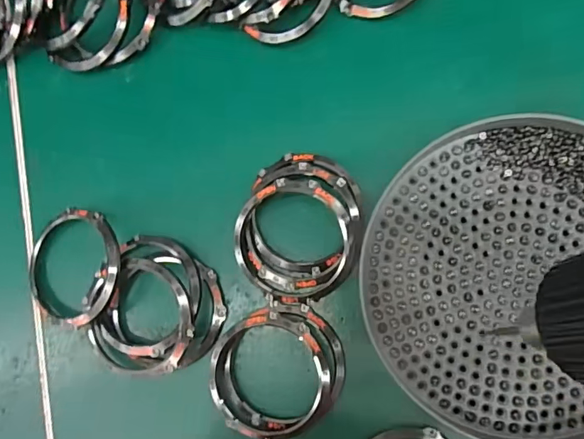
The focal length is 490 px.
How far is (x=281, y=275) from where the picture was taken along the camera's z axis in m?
0.194

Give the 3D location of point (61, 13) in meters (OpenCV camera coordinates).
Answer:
(-0.101, -0.090, 0.216)

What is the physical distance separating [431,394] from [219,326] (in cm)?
8.4

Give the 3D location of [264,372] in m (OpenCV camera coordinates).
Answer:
(-0.011, 0.061, 0.191)

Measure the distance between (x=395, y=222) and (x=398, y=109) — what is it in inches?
1.99

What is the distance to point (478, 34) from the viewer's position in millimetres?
200

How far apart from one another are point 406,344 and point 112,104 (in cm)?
15.9

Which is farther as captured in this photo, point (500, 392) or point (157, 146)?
point (157, 146)

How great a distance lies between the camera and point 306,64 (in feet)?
0.684

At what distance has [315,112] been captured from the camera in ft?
0.685

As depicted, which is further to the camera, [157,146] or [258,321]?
[157,146]

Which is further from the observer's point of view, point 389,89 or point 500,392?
point 389,89

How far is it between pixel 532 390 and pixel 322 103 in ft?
0.451

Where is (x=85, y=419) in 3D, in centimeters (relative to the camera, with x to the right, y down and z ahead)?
(-8.8, 8.5, 20.3)

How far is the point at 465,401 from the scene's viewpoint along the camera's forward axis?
0.173 meters

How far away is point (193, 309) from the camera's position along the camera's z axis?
7.39 inches

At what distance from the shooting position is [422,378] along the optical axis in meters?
0.176

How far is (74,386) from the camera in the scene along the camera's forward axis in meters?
0.202

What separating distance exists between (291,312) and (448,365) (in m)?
0.061

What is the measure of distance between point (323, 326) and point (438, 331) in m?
0.043

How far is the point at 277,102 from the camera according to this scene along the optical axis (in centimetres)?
20.9
